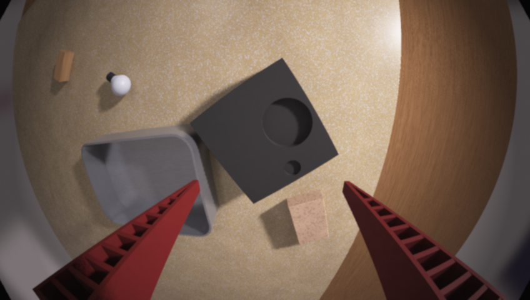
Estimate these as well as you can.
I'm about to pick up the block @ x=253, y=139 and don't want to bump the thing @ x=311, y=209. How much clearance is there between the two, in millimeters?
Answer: 42 millimeters
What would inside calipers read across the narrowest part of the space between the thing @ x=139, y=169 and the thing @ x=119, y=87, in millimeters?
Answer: 54 millimeters
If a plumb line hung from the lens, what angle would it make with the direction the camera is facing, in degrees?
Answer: 20°
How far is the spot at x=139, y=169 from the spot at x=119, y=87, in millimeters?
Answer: 130 millimeters
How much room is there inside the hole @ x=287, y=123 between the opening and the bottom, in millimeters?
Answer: 7 millimeters
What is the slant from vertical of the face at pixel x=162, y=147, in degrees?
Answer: 90°
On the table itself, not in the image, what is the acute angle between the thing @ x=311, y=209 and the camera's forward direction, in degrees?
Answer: 17°
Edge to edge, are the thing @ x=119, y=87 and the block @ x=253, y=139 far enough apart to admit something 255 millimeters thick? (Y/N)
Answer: N
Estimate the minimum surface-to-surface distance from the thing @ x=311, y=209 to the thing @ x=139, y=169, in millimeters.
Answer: 101 millimeters
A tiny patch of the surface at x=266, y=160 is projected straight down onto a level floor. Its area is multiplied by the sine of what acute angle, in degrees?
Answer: 90°
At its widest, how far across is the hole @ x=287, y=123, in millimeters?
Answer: 51 millimeters
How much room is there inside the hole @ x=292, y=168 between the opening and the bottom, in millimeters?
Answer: 4 millimeters
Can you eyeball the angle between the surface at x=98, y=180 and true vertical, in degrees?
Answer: 0°
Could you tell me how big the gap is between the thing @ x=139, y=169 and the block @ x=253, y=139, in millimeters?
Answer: 10 millimeters
